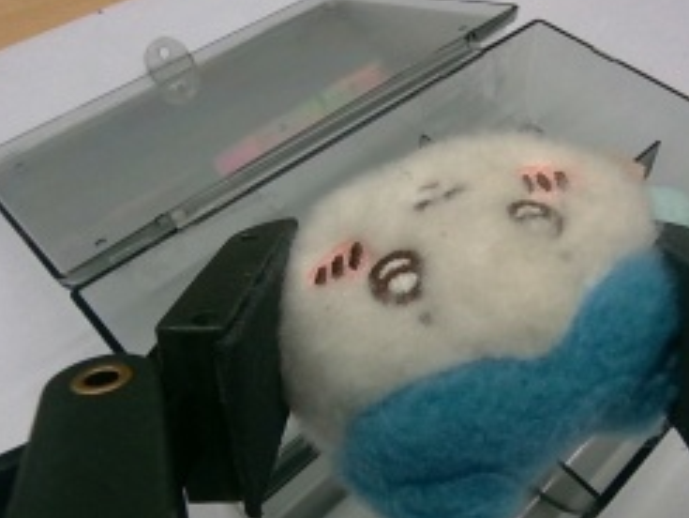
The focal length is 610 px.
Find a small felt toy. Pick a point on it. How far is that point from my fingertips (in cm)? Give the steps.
Where the fingertips would meet: at (451, 266), depth ≈ 10.8 cm
Small felt toy: at (479, 313), depth ≈ 7.0 cm
Forward = object depth - fingertip depth = 7.0 - 10.8 = -3.8 cm
Right of the fingertips ≈ 0.2 cm
Down from the fingertips ≈ 0.7 cm
Total distance = √(forward² + right² + down²) = √((-3.8)² + 0.2² + 0.7²) = 3.9 cm
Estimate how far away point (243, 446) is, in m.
0.075
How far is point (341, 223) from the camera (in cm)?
8.2
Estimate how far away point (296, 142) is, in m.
0.182
